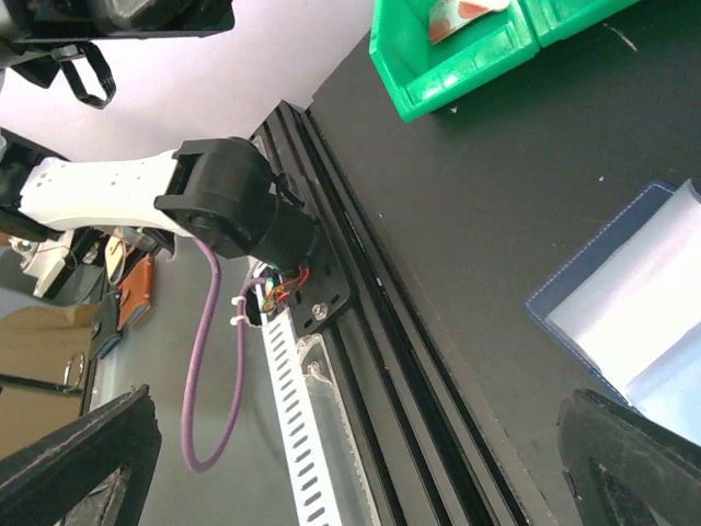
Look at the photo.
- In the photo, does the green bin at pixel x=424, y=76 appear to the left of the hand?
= Nope
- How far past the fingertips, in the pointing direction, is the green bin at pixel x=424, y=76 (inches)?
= 12.5
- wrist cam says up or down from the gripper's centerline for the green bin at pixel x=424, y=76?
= up
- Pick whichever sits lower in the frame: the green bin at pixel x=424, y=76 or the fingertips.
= The fingertips
